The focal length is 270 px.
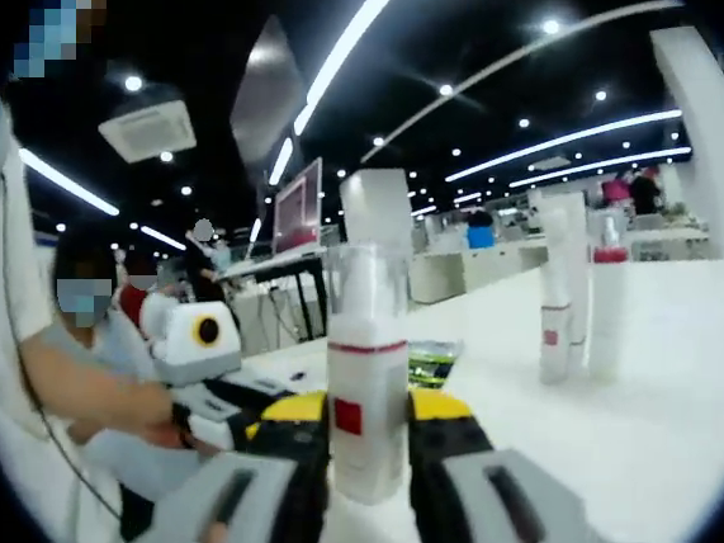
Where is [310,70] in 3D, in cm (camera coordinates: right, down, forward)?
(-50.2, -189.1, 194.0)

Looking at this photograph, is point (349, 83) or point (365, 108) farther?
point (365, 108)

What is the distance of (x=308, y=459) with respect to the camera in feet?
0.205

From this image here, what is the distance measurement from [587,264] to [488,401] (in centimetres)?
16.7

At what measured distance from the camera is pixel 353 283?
9.2 cm

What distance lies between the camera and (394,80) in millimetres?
2418

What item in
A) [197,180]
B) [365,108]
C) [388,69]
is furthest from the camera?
[197,180]

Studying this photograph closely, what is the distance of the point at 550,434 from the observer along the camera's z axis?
141mm

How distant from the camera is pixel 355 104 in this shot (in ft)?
9.393

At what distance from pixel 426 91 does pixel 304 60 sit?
5.206 feet

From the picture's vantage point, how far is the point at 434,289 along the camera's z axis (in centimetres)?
366.5

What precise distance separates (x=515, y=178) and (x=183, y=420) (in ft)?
20.821

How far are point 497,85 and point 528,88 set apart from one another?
461mm

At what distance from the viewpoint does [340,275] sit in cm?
9.4

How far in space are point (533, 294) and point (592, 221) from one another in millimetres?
441

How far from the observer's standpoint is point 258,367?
42.2cm

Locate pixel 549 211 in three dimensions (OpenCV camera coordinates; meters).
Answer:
(0.196, -0.065, 0.224)

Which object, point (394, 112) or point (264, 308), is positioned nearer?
point (264, 308)

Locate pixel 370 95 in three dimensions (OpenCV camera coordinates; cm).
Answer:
(9.2, -211.6, 269.6)

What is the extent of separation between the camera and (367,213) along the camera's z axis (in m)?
4.636

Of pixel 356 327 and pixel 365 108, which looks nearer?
pixel 356 327

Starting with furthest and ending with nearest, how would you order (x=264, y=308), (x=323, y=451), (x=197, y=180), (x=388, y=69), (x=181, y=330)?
(x=197, y=180)
(x=388, y=69)
(x=264, y=308)
(x=181, y=330)
(x=323, y=451)

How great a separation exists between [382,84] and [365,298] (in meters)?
3.218
